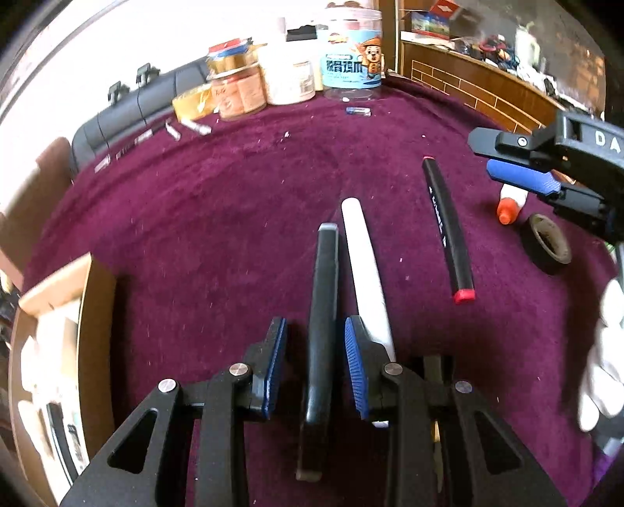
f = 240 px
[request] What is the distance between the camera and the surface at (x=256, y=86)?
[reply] 28.1 cm
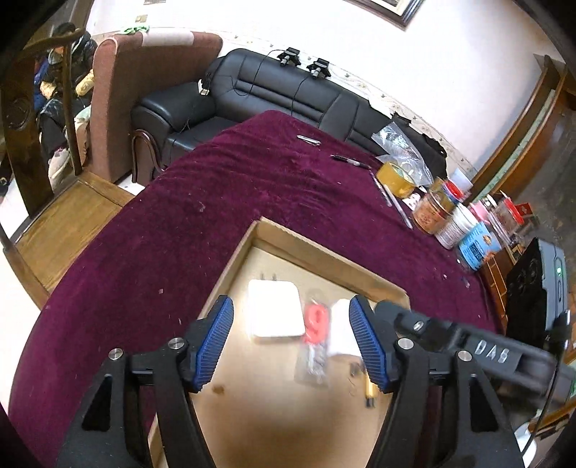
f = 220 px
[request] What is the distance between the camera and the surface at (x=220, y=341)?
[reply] 9.3 cm
